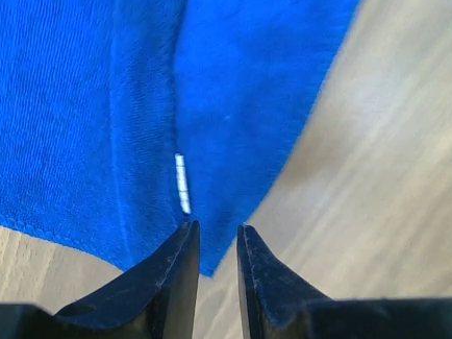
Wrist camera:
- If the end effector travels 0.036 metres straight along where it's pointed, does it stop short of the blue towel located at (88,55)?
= yep
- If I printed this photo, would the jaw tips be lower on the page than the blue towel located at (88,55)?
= yep
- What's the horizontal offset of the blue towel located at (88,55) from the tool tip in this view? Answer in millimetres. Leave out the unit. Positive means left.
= +49
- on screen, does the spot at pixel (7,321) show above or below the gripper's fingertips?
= below
